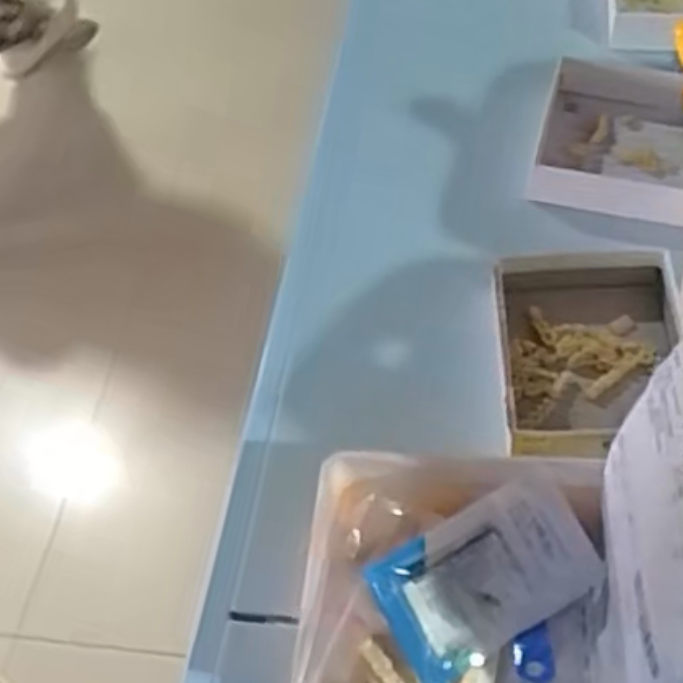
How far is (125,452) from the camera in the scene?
2.11 m

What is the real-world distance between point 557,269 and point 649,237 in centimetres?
8.8

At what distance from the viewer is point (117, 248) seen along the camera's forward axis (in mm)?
1785

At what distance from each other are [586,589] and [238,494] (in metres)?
0.24

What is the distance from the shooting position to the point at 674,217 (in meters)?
0.66

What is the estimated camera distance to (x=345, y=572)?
52.4 cm

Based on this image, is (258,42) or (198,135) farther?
(198,135)

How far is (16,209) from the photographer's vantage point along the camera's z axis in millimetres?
1805

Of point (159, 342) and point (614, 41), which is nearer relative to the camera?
point (614, 41)

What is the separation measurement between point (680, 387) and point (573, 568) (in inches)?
5.79

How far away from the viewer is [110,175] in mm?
1764

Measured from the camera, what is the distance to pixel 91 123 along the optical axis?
1761 millimetres

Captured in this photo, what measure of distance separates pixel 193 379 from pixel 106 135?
18.99 inches

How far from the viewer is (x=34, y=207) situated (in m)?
1.80

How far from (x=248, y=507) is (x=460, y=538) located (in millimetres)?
175

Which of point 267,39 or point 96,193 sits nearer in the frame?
point 267,39

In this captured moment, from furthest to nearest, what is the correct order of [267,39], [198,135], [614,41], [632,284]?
1. [198,135]
2. [267,39]
3. [614,41]
4. [632,284]

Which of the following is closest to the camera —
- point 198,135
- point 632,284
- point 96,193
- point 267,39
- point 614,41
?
point 632,284

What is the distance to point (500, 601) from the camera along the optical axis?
1.626 ft

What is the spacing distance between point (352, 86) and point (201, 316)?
0.65m

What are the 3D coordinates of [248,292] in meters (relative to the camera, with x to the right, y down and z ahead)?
(-0.166, -0.091, 1.719)

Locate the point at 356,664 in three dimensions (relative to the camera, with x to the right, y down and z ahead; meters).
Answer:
(0.010, 0.182, 0.523)

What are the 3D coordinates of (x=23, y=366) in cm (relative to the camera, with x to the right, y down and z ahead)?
(-62.2, 4.9, 189.8)
